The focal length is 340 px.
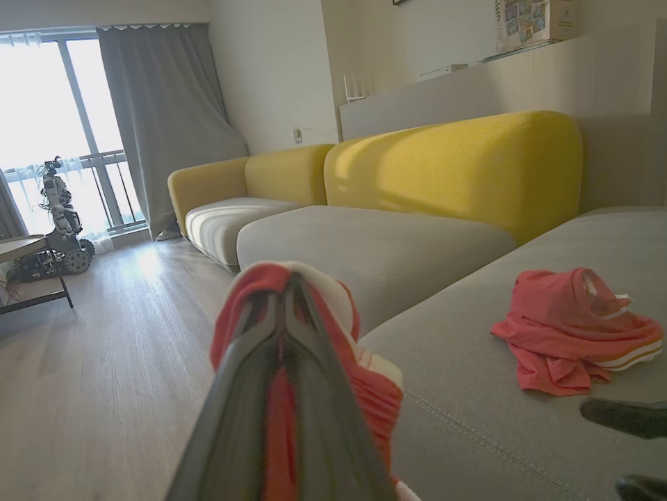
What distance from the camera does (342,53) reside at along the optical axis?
2.167 m

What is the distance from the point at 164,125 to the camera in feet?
10.154

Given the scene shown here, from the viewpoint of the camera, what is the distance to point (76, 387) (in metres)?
1.135

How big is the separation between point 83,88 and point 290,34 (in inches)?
87.15

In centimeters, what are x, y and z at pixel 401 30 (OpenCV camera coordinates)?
(39.6, -129.4, 200.0)

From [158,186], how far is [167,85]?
101.0 centimetres

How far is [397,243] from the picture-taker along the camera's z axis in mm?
1055

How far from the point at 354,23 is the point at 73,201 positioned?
2869mm

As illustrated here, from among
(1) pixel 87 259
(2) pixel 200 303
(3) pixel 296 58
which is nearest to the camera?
(2) pixel 200 303

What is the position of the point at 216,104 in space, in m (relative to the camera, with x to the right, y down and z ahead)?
(-1.256, -1.569, 3.478)

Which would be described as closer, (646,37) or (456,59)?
(646,37)

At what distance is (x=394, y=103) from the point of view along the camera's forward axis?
5.819 ft

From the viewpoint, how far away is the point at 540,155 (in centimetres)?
108.5

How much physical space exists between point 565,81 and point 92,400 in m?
1.898

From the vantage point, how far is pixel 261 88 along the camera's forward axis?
286.2 centimetres

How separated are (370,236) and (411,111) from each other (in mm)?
877

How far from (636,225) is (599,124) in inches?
15.63

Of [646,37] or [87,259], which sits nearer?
[646,37]

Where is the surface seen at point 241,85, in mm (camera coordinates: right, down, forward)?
(-889, -1594, 3154)

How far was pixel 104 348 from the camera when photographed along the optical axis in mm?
1381

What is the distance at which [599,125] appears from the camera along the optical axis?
1.121 meters

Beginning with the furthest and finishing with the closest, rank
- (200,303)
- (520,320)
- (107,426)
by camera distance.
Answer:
(200,303) → (107,426) → (520,320)

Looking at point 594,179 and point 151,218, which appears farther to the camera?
point 151,218
